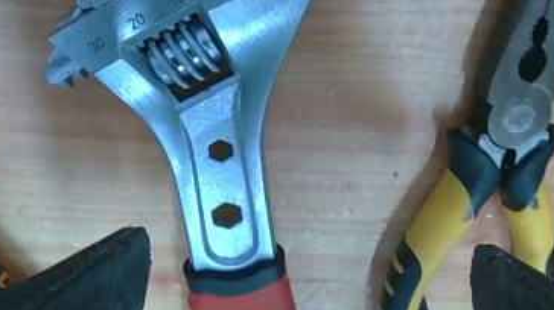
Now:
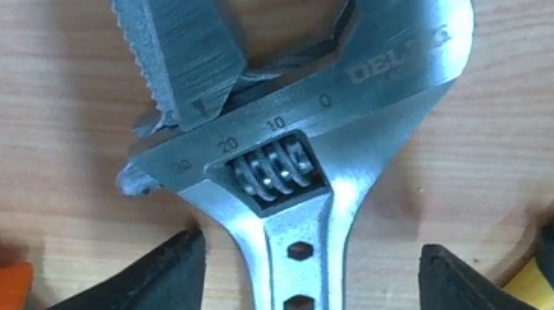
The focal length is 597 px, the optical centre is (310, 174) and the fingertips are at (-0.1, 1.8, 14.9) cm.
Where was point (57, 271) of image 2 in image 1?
out of view
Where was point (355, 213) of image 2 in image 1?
[265, 105]
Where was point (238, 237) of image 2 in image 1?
[159, 134]
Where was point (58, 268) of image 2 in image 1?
out of view
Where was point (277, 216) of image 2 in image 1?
[194, 110]
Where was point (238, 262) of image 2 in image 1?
[169, 180]
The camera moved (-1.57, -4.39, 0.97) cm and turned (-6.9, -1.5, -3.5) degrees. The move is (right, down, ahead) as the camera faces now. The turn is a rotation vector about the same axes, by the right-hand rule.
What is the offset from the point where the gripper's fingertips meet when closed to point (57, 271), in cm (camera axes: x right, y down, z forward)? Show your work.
Match in image 1: out of view, so can't triangulate
Depth ≈ 15.2 cm
Right of the camera = (x − centre x) × depth ÷ focal length = (57 − 310) × 15.2 ÷ 597 = -6.4 cm
Down from the camera = (y − centre y) × depth ÷ focal length = (271 − 174) × 15.2 ÷ 597 = 2.5 cm
Offset = (right, down, depth) − fingertips = (-6.4, 2.5, 15.2) − (-0.1, 1.8, 14.9) = (-6.3, 0.7, 0.3) cm
If I closed now, would that point be between the fingertips? no
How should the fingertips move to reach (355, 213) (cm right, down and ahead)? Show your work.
Match in image 1: (265, 105)
Lens distortion: small
Corrected for the turn = (265, 105) rotated by (6.9, 1.5, 3.5) degrees = (286, 29)
Shift in y = 29 − 213 = -184 px
Pixels from centre = 29 − 174 = -145 px
Depth = (focal length × move down − pixels from centre × move ahead) ÷ shift = (597 × (-4.39) − (-145) × 0.97) ÷ (-184) = (-2620.83 − (-140.65)) ÷ (-184) = -2480.18 ÷ (-184) = 13.5 cm
Right of the camera = (x − centre x) × depth ÷ focal length = (355 − 310) × 13.5 ÷ 597 = 1.0 cm
Down from the camera = (y − centre y) × depth ÷ focal length = (213 − 174) × 13.5 ÷ 597 = 0.9 cm
Offset = (right, down, depth) − fingertips = (1.0, 0.9, 13.5) − (-0.1, 1.8, 14.9) = (1.1, -0.9, -1.4) cm
If I closed now, would that point be between the fingertips? maybe
